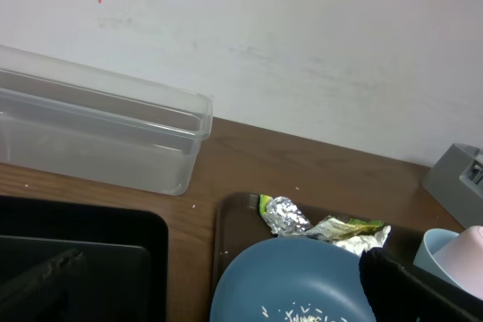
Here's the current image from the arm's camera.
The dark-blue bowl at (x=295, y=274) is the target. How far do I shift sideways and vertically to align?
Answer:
right: 7.4 cm and down: 16.1 cm
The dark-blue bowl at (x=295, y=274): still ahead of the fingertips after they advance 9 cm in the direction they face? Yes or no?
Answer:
yes
